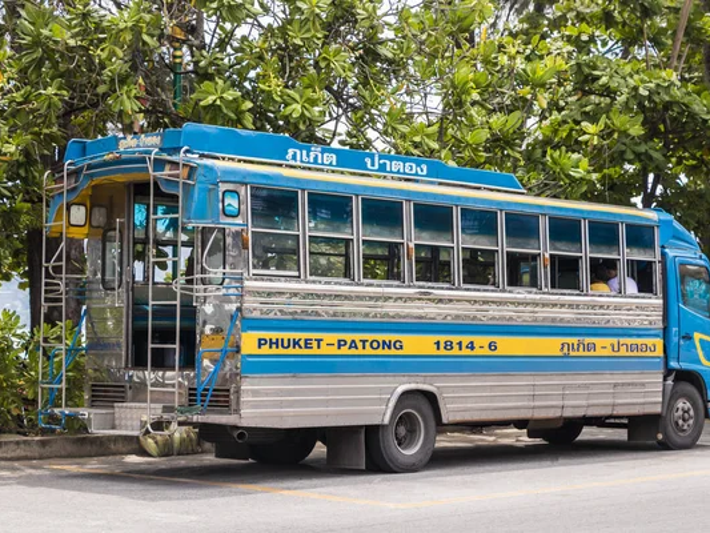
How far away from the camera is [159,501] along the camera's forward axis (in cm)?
1117

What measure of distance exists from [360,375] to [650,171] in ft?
28.7

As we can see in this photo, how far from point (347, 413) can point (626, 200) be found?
989cm

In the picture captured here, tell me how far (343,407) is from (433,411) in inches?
58.2

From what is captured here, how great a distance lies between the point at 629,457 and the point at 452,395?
111 inches

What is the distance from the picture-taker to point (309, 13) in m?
15.3

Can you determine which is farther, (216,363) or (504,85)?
(504,85)

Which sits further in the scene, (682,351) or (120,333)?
(682,351)

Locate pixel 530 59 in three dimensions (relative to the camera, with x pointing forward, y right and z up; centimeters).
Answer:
(1952, 255, 300)

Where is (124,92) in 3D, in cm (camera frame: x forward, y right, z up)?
(1460, -249, 188)

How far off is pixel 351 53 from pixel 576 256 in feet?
12.1

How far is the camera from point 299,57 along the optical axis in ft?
51.8

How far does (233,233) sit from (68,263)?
374cm

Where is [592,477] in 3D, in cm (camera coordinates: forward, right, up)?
(1321, 232, -207)

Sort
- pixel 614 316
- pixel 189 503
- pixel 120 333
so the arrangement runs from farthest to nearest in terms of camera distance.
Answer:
pixel 614 316, pixel 120 333, pixel 189 503

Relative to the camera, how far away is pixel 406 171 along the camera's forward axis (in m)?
13.8

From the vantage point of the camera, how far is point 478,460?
595 inches

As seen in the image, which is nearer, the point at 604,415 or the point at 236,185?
the point at 236,185

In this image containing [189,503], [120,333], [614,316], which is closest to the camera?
[189,503]

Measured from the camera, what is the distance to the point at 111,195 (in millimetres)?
13704

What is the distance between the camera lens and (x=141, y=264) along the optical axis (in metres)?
13.6

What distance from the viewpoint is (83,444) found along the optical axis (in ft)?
49.2

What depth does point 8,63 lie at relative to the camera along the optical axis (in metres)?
14.9
